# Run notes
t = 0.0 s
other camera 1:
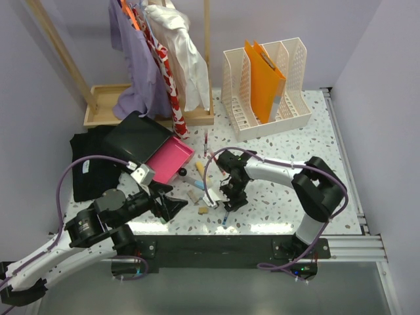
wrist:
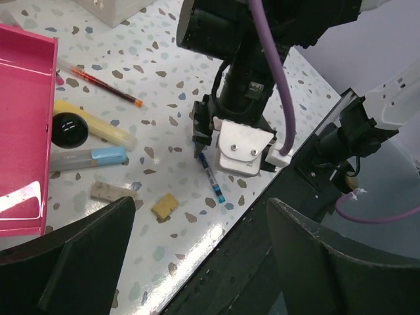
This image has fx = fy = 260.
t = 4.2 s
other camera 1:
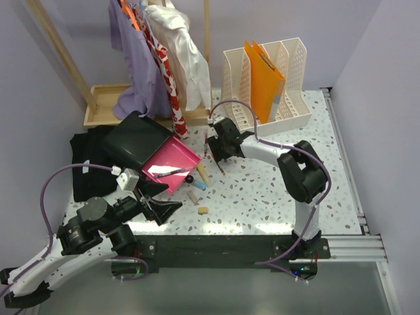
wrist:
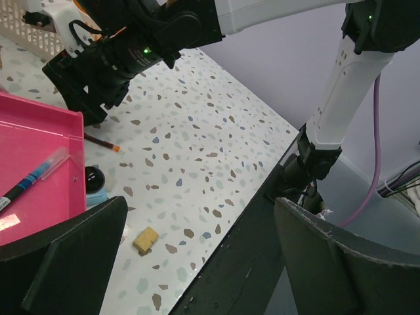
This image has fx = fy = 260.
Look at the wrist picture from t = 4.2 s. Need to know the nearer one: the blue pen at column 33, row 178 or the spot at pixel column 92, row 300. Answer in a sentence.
Comparing the blue pen at column 33, row 178 with the spot at pixel column 92, row 300, the nearer to the camera is the spot at pixel column 92, row 300.
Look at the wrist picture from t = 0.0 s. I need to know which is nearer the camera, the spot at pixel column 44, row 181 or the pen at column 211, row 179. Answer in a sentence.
In the depth comparison of the spot at pixel column 44, row 181 and the pen at column 211, row 179, the closer one is the spot at pixel column 44, row 181.
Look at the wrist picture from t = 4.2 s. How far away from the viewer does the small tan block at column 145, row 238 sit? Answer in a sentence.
The distance from the camera to the small tan block at column 145, row 238 is 14.5in.
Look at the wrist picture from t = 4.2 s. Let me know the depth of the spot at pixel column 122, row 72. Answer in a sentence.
The distance between the camera and the spot at pixel column 122, row 72 comes out to 13.4in.
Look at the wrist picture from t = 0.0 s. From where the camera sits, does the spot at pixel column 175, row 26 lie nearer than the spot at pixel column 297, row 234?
no
